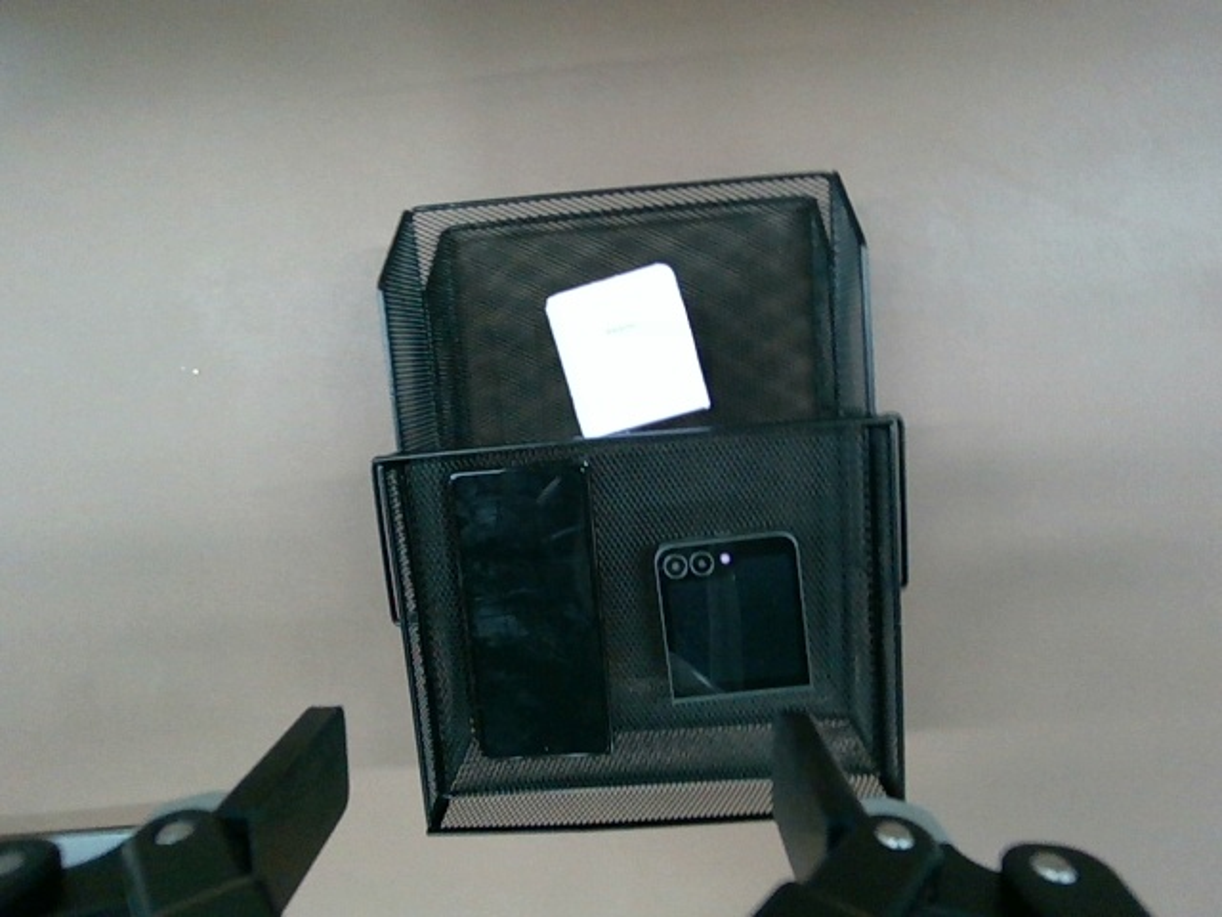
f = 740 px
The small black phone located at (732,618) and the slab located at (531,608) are 4.0 inches apart.
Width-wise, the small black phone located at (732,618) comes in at 2.7 inches.
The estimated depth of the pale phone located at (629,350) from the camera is 16.3 inches.
